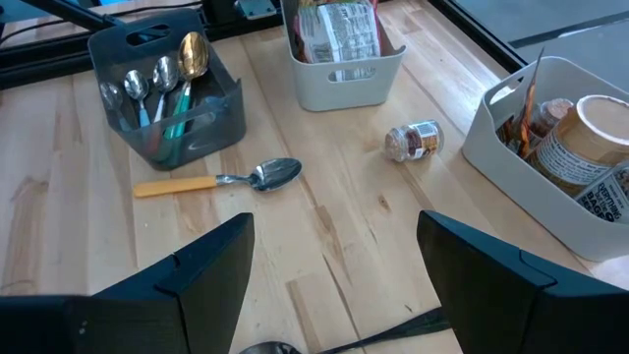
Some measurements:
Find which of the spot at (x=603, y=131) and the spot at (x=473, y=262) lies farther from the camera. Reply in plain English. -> The spot at (x=603, y=131).
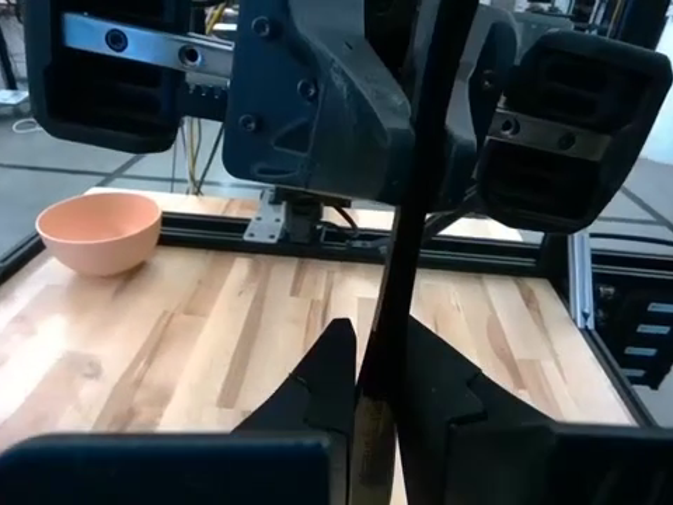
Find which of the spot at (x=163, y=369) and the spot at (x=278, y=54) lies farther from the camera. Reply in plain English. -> The spot at (x=163, y=369).
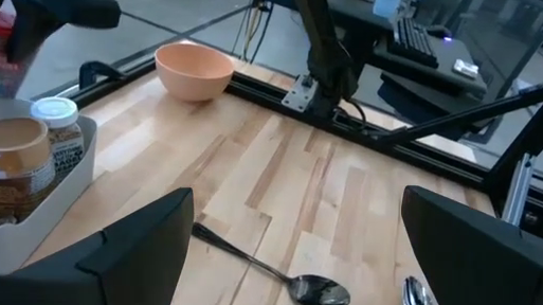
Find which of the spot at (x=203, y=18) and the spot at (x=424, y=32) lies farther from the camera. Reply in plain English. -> The spot at (x=203, y=18).
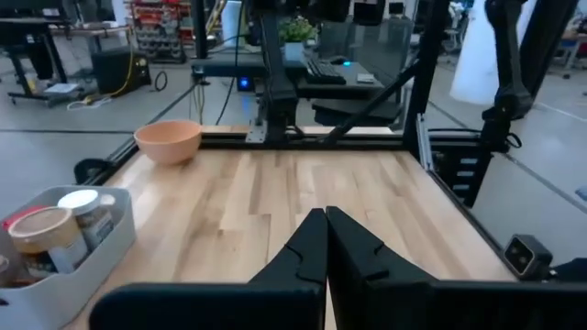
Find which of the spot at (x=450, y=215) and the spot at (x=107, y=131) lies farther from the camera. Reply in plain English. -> The spot at (x=107, y=131).
